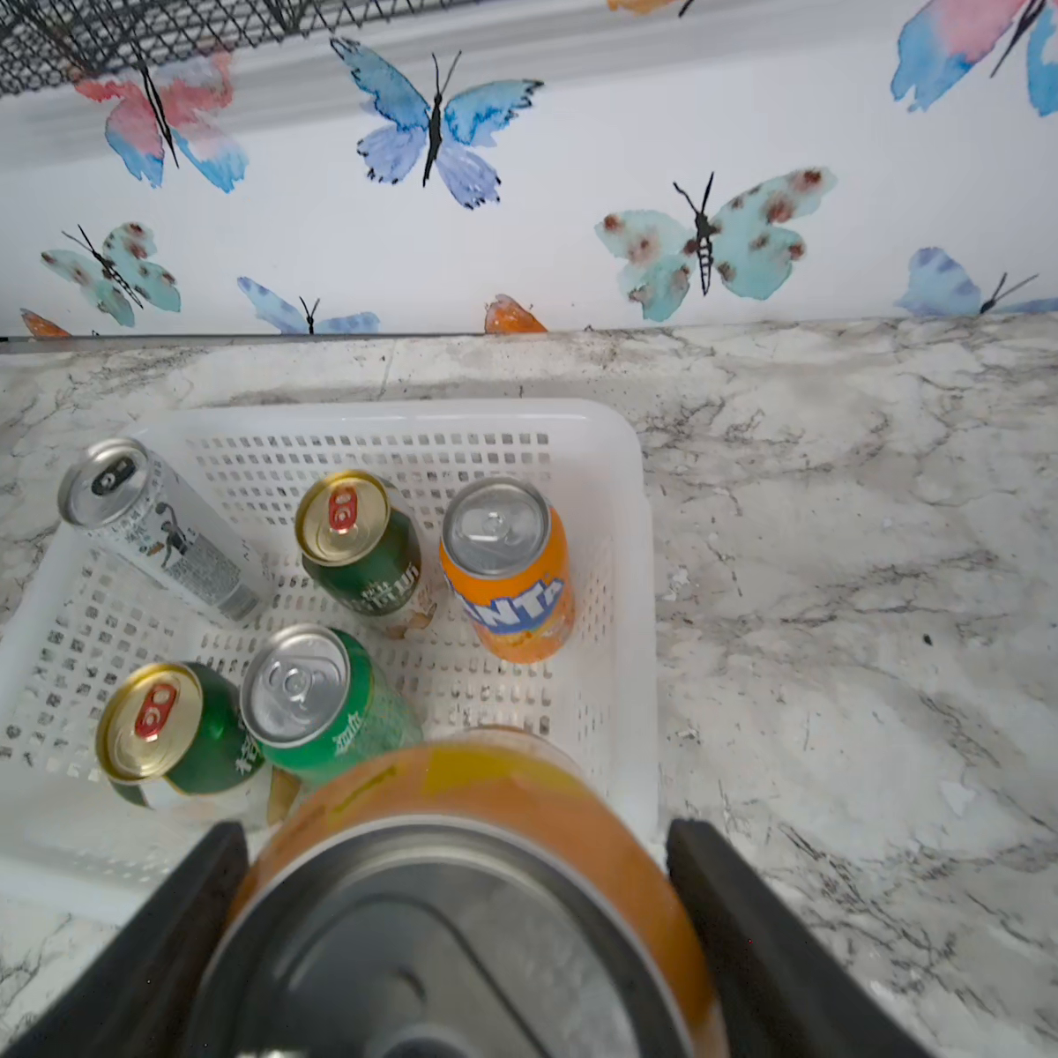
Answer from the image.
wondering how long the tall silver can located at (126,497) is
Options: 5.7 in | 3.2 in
5.7 in
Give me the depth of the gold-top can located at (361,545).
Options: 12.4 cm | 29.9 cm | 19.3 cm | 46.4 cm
29.9 cm
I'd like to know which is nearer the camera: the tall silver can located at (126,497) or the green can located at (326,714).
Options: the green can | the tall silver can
the green can
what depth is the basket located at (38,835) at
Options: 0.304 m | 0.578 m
0.304 m
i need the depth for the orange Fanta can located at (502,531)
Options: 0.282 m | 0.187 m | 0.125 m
0.282 m
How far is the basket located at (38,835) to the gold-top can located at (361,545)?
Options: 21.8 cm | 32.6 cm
21.8 cm
